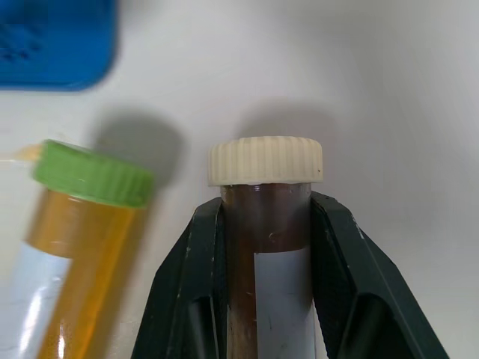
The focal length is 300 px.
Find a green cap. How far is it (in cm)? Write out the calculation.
Pixel: (82, 173)
Edge pixels: (87, 200), (100, 154)
Apparent size = √((100 − 87)² + (200 − 154)²) = 48 px
Real size ≈ 1.4 cm
Distance = focal length × real size ÷ apparent size = 300 × 1.4 ÷ 48 = 8.8 cm
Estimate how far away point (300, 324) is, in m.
0.077
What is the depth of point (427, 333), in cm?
5.5
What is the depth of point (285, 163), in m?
0.075
